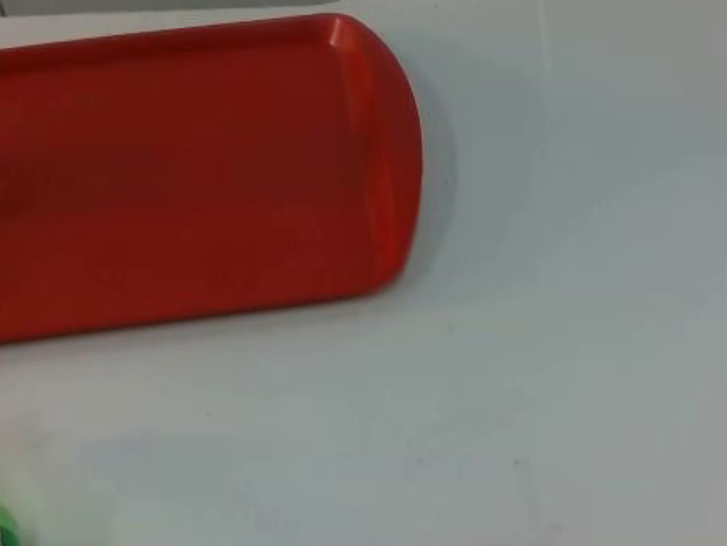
Question: I want the depth gap: how far behind pixel [555, 500] is pixel [190, 2]? In metres, please.
Answer: 0.333

Question: Find which of pixel [92, 429] and the tray at [161, 171] lies farther from the camera.
Answer: tray at [161, 171]

Question: Find which of pixel [502, 503] and pixel [349, 141] lies farther from the camera.
Answer: pixel [349, 141]

Question: What's the range from the camera to pixel [578, 95]? In metres, please.
Answer: 0.640

Question: Does the gap between the lens and pixel [435, 208] exceed 0.7 meters?
Answer: nope

